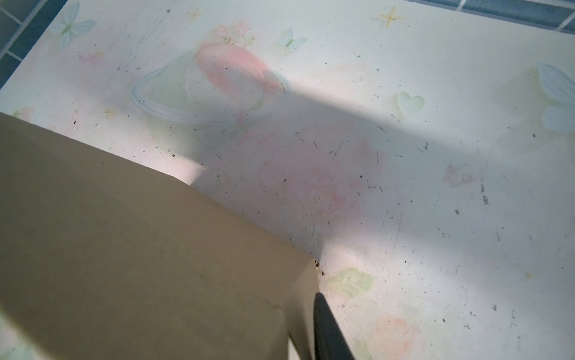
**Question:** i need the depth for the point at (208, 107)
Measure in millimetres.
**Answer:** 314 millimetres

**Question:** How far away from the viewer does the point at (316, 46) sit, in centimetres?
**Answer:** 31.0 centimetres

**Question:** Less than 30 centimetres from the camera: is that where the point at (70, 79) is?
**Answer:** nope

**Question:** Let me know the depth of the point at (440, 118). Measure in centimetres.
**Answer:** 25.5 centimetres

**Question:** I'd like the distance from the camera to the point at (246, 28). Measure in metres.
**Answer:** 0.341 metres

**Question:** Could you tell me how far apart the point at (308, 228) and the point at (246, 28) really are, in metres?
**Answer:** 0.327 metres

